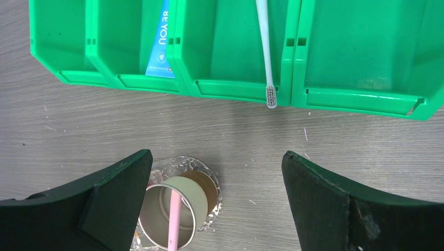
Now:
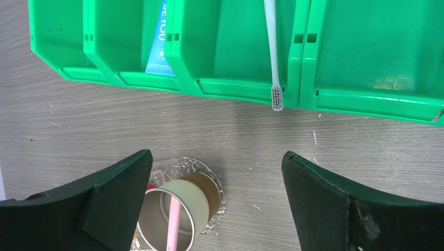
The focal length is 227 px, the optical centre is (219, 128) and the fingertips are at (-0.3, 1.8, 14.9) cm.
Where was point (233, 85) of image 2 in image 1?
[230, 86]
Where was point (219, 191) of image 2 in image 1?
[216, 187]
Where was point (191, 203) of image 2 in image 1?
[191, 197]
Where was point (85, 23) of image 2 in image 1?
[88, 27]
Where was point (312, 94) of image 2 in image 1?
[303, 93]
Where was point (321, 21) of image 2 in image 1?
[309, 27]
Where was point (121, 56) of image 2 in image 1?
[120, 59]
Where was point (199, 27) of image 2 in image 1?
[197, 32]
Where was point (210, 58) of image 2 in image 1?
[207, 61]
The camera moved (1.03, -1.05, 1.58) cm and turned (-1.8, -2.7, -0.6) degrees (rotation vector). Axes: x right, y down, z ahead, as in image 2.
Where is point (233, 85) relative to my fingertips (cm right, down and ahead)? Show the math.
Same point in image 1: (230, 86)
Lens distortion: small
With the camera's turn undone = (230, 86) rotated by (1.8, 2.7, 0.6) degrees = (241, 79)
Parallax in x = 241 − 233 = 8 px, too small to triangulate
Depth by eye ≈ 23.3 cm
Right of the camera = (x − centre x) × depth / focal length = (233 − 219) × 23.3 / 227 = 1.4 cm
Down from the camera = (y − centre y) × depth / focal length = (85 − 128) × 23.3 / 227 = -4.4 cm
Offset = (right, down, depth) − fingertips = (1.4, -4.4, 23.3) − (-0.3, 1.8, 14.9) = (1.7, -6.2, 8.4) cm
Between the fingers? no
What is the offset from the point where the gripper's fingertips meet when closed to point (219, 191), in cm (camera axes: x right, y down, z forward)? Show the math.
Same point in image 1: (216, 187)
Lens distortion: small, but there's too little parallax to triangulate reliably
Depth by eye ≈ 29.8 cm
Right of the camera = (x − centre x) × depth / focal length = (219 − 219) × 29.8 / 227 = 0.0 cm
Down from the camera = (y − centre y) × depth / focal length = (191 − 128) × 29.8 / 227 = 8.3 cm
Offset = (right, down, depth) − fingertips = (0.0, 8.3, 29.8) − (-0.3, 1.8, 14.9) = (0.3, 6.5, 14.9) cm
Between the fingers? no
